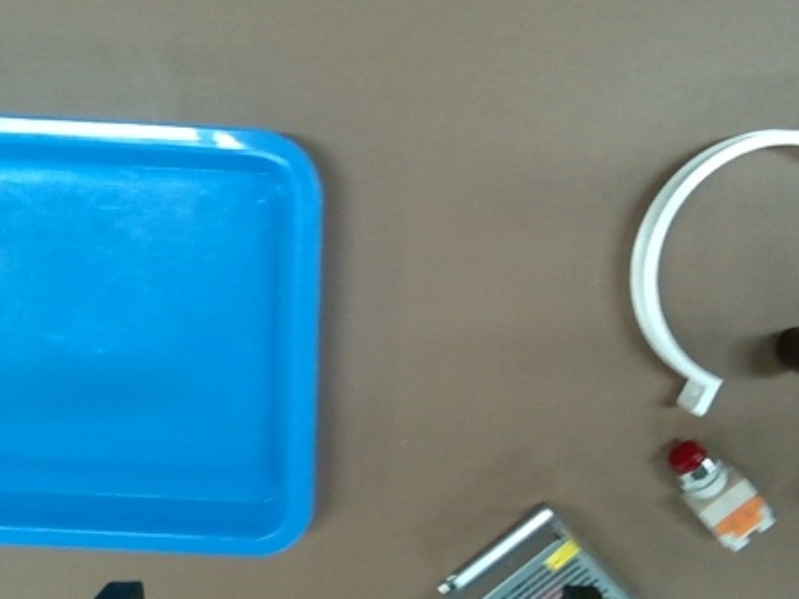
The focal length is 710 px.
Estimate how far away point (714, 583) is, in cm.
51.2
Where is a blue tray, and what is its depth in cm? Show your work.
Pixel: (66, 312)
Edges: (49, 545), (70, 120)
Size in pixels = √((70 − 49)² + (545 − 120)²) = 426 px
Physical size ≈ 26.4 cm
Distance from the camera = focal length × physical size ÷ size in pixels = 710 × 26.4 ÷ 426 = 44.0 cm
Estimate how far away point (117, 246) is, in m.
0.431
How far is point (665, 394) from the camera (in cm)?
47.0
